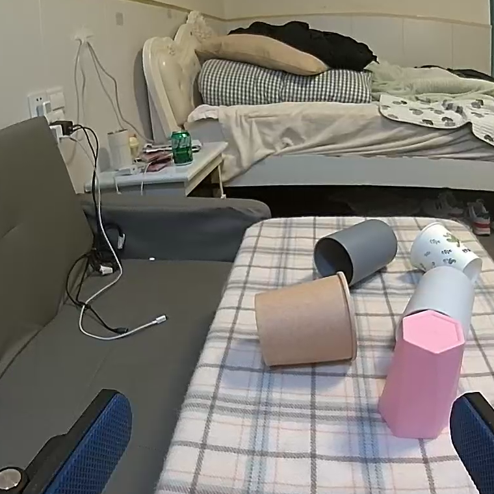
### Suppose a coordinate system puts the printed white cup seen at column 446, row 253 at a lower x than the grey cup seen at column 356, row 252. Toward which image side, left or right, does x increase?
left

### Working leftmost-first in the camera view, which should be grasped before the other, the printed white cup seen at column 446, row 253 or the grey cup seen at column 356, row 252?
the grey cup

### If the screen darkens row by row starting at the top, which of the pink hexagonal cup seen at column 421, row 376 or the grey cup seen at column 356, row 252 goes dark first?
the grey cup

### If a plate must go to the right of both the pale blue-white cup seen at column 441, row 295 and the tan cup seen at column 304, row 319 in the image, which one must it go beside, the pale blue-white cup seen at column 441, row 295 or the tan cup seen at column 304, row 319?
the pale blue-white cup

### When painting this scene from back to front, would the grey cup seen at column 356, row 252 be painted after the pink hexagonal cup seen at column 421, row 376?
no

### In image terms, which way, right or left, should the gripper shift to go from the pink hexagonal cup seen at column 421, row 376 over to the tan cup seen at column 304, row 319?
left

